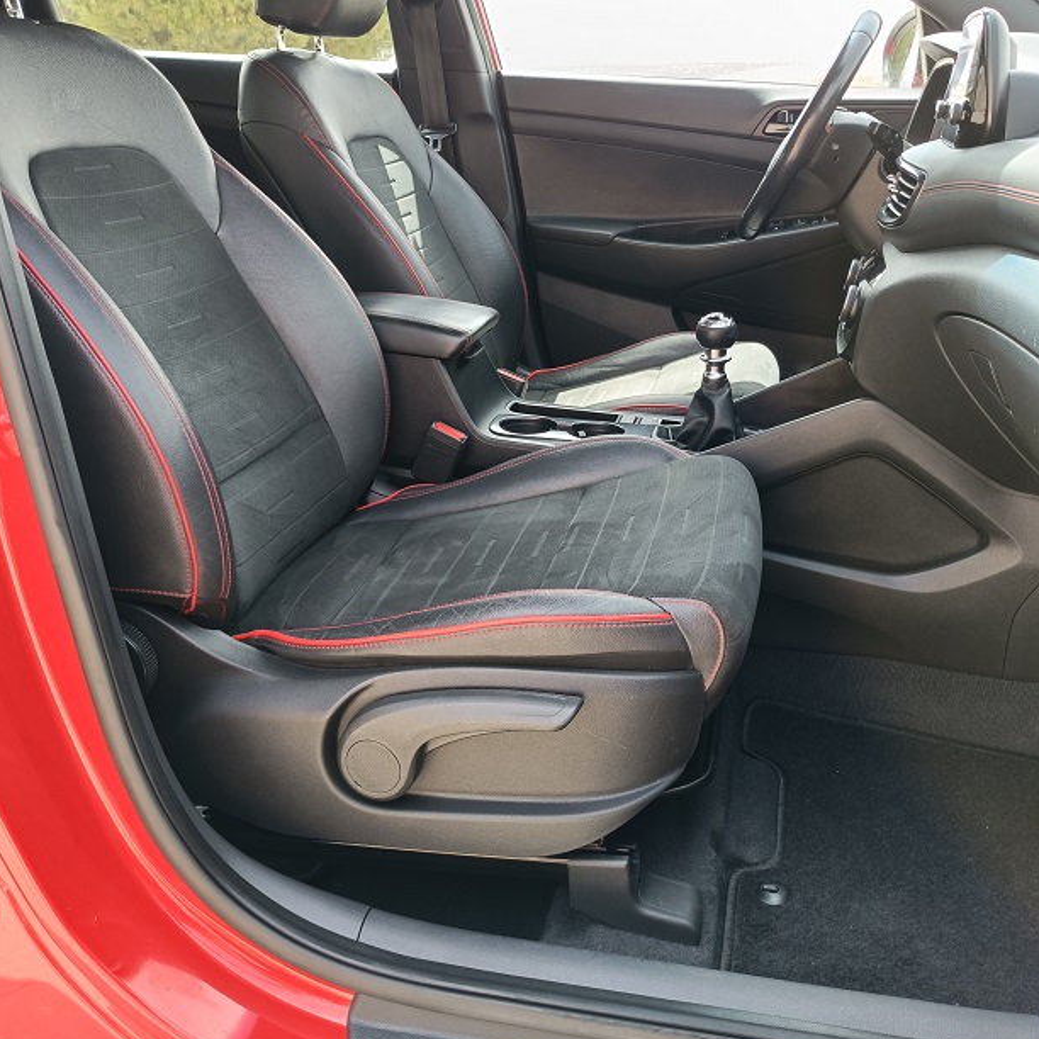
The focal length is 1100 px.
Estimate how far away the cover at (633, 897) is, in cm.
94.2
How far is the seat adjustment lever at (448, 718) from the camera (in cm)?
84.0
